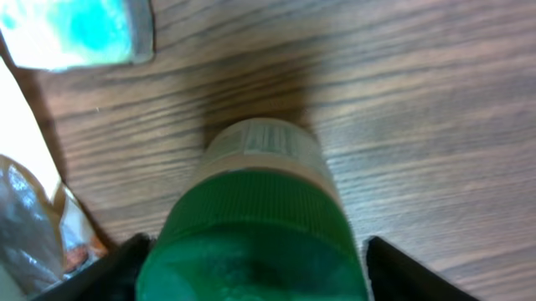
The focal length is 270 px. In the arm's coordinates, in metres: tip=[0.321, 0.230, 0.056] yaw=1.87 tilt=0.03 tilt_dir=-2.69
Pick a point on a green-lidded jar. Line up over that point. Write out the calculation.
Green-lidded jar: pixel (255, 245)
Going straight down, the gripper lands at: (266, 168)
Gap right in the picture ≈ -0.002 m
Gap up in the picture ≈ 0.025 m (as if seen from straight overhead; perspective puts the point's pixel below the landing spot)
Picture right, in the arm's axes = (cos(yaw), sin(yaw)) = (cos(1.87), sin(1.87)) = (-0.295, 0.956)
Picture up, in the arm's axes = (-sin(yaw), cos(yaw)) = (-0.956, -0.295)
Move = gap right × picture right + gap up × picture up = -0.002 × (-0.295, 0.956) + 0.025 × (-0.956, -0.295) = (-0.023, -0.009) m
Goal = tip + move = (0.321, 0.230) + (-0.023, -0.009) = (0.298, 0.221) m
Length of the move = √((-0.023)² + (-0.009)²) = 0.025 m
Already lined up (within 0.02 m)? 0.025 ≥ 0.02, so no
